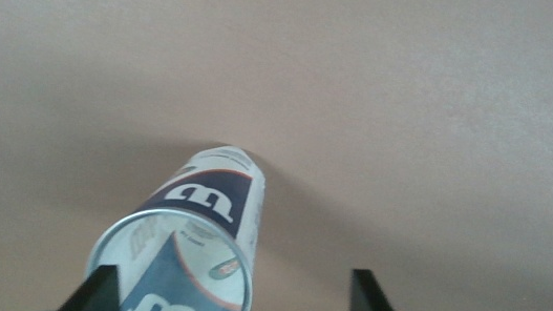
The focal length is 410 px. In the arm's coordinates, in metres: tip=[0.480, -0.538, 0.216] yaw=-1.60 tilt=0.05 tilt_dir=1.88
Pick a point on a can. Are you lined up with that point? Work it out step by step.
Can: pixel (212, 221)
Spot straight below the gripper: (242, 263)
Offset right in the picture ≈ -0.015 m
Offset up in the picture ≈ 0.019 m
Picture right, in the arm's axes = (cos(yaw), sin(yaw)) = (cos(-1.60), sin(-1.60)) = (-0.029, -1.000)
Picture up, in the arm's axes = (-sin(yaw), cos(yaw)) = (1.000, -0.029)
Move = offset right × picture right + offset up × picture up = -0.015 × (-0.029, -1.000) + 0.019 × (1.000, -0.029) = (0.019, 0.014) m
Target = tip + move = (0.480, -0.538) + (0.019, 0.014) = (0.499, -0.524) m
Length of the move = √(0.019² + 0.014²) = 0.024 m
Lined up (within 0.02 m)? 0.024 ≥ 0.02, so no
